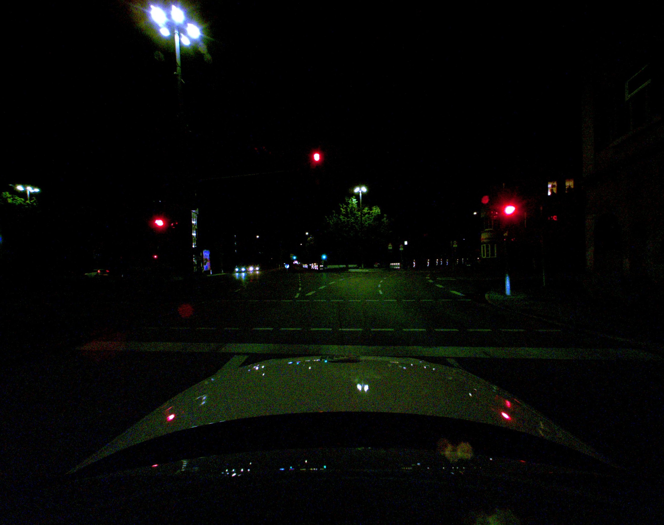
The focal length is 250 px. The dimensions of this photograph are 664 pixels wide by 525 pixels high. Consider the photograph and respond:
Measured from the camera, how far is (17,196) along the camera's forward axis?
2887 cm

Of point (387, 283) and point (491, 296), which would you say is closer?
point (491, 296)

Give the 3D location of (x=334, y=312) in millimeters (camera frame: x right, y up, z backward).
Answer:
(-63, -1557, -7623)

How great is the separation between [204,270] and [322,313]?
3940cm

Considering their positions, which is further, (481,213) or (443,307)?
(481,213)

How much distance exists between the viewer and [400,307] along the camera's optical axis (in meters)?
8.19

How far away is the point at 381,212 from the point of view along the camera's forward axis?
152 feet

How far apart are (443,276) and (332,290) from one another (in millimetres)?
11003

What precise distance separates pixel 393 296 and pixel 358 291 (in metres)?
2.38

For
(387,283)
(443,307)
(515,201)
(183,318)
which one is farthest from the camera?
(515,201)

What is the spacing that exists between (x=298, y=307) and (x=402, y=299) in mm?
4099

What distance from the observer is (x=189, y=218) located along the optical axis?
220 feet

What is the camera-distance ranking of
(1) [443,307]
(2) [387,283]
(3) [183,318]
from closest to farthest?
(3) [183,318], (1) [443,307], (2) [387,283]

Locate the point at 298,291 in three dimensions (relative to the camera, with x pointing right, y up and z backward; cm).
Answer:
(-207, -161, -1336)

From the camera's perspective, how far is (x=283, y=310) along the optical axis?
8060 mm

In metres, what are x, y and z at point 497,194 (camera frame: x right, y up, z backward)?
(6.24, 2.57, -9.66)

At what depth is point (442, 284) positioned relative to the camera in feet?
47.7

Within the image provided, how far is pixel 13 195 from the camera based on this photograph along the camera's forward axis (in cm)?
2863

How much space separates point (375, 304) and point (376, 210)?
35.3 m

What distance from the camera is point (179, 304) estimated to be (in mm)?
9413

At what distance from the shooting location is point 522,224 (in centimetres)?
913

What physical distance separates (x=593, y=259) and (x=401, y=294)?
656 cm
